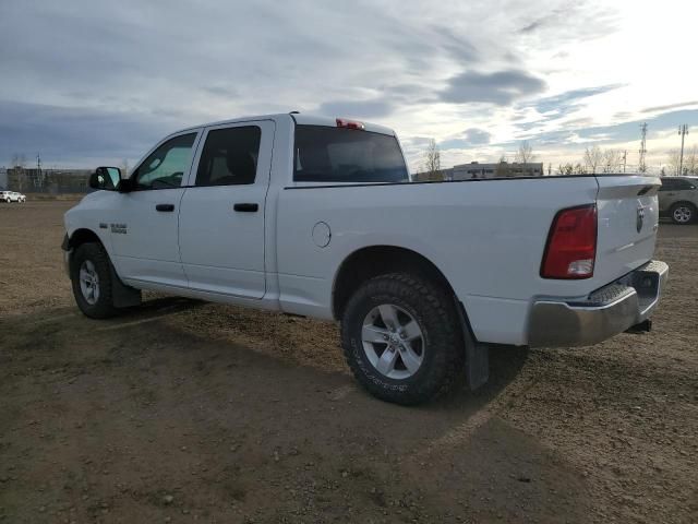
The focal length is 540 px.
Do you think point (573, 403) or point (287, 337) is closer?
point (573, 403)

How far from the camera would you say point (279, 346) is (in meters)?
4.94

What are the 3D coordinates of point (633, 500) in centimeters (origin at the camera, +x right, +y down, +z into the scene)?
(135, 113, 254)

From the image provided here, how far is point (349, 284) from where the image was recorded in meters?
3.92

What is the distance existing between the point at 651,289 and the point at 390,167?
2.51 m

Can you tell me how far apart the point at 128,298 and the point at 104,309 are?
27cm

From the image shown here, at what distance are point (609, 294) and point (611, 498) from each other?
105 centimetres

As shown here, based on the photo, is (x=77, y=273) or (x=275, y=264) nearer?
(x=275, y=264)

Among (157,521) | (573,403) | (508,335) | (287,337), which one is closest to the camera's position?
(157,521)

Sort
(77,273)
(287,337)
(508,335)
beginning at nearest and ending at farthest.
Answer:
1. (508,335)
2. (287,337)
3. (77,273)

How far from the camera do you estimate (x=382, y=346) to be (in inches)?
146

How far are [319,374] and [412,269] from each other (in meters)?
1.26

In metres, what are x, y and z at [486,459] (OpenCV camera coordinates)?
(0.75, 1.07, 2.93)

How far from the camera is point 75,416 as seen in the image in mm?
3533

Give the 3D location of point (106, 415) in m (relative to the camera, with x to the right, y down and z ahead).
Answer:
(-1.60, 1.01, 3.55)

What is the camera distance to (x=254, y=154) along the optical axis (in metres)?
4.38

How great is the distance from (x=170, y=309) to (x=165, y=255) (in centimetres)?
154

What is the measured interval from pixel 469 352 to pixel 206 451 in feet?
5.42

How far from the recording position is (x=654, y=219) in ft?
12.2

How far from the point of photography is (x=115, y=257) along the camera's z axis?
5.63 metres

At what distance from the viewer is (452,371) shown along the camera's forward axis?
3326 millimetres

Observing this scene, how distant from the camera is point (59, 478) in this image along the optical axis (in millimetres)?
2805

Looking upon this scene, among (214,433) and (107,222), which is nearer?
(214,433)
